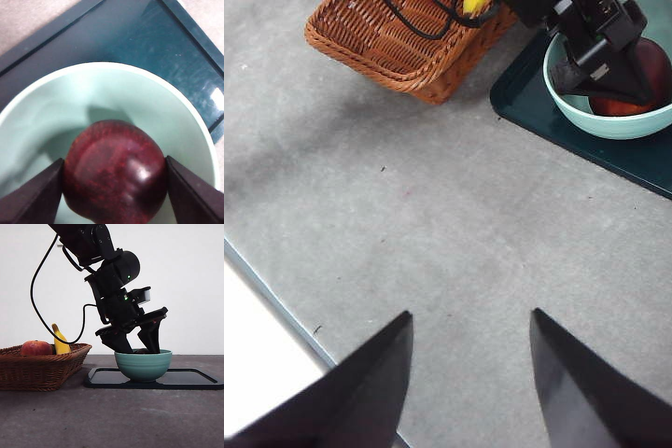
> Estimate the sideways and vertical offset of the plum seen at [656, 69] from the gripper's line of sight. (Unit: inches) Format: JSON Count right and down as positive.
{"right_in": 5.2, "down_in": -2.6}
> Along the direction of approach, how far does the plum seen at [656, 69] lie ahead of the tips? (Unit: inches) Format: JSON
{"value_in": 8.4}
